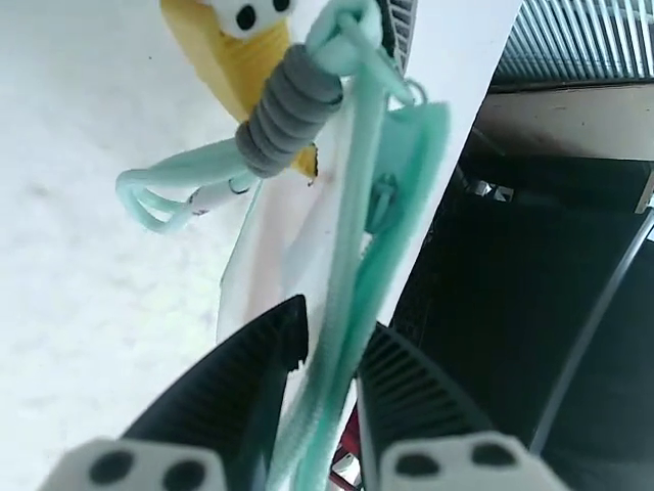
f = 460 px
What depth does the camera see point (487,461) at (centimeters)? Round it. About 8 cm.
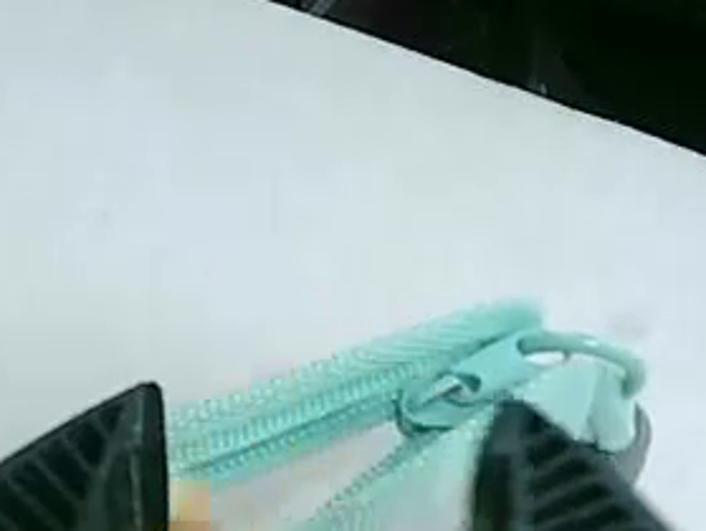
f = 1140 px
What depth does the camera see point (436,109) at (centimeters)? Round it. About 54 cm.
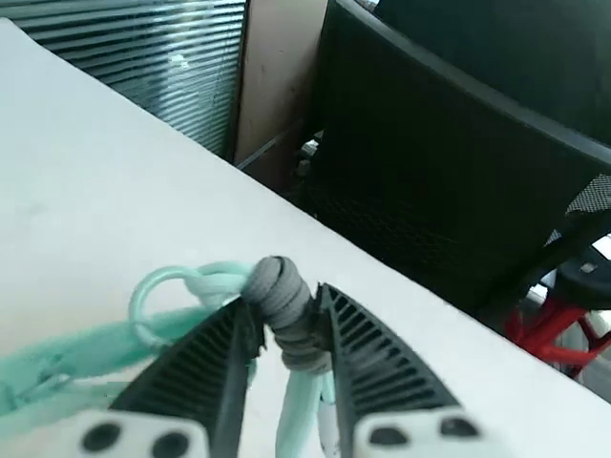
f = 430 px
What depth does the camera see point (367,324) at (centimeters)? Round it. About 11 cm.
